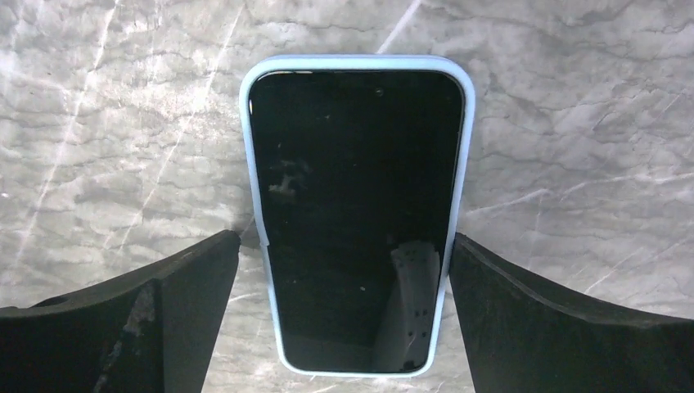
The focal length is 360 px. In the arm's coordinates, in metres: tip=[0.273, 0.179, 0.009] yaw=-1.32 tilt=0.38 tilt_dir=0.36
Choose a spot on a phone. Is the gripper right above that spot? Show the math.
Phone: at (356, 213)
Going straight down, the gripper lands at: (339, 239)
Offset right in the picture ≈ 0.008 m
Offset up in the picture ≈ 0.018 m
Picture right, in the arm's axes = (cos(yaw), sin(yaw)) = (cos(-1.32), sin(-1.32)) = (0.248, -0.969)
Picture up, in the arm's axes = (-sin(yaw), cos(yaw)) = (0.969, 0.248)
Move = offset right × picture right + offset up × picture up = 0.008 × (0.248, -0.969) + 0.018 × (0.969, 0.248) = (0.019, -0.003) m
New position = tip + move = (0.273, 0.179) + (0.019, -0.003) = (0.292, 0.176) m
Distance to move = √(0.019² + (-0.003)²) = 0.019 m
Lined up (within 0.02 m)? 0.019 < 0.02, so yes
